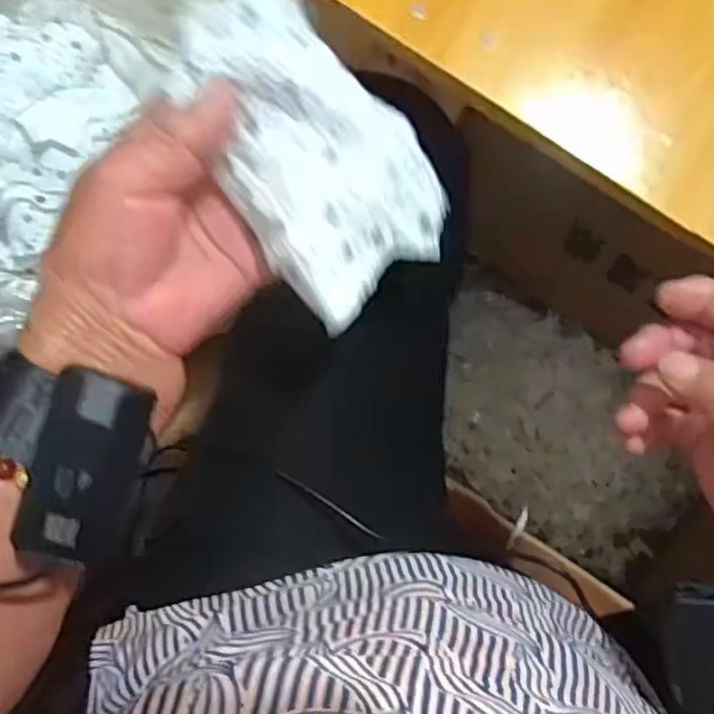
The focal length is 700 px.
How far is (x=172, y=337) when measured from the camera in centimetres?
30.5

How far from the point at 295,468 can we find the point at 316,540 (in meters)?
0.042

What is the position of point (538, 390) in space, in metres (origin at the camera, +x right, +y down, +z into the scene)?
(0.187, 0.043, 0.710)

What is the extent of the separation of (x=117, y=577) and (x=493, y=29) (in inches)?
14.03

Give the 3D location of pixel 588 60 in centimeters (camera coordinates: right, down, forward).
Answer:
(10.5, -12.5, 34.0)

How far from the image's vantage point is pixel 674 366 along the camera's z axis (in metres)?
0.310

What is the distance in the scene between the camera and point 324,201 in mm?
305

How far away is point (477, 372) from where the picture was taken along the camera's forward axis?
0.740 metres

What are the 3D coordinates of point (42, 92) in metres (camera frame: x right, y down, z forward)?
(-0.222, -0.177, 0.574)

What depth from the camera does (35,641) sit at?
11.30 inches

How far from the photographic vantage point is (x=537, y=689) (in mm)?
258

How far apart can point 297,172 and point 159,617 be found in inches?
9.24

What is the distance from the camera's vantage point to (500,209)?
2.368 ft

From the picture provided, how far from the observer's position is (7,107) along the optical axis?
57.0 centimetres

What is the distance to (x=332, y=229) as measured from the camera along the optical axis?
0.306 meters
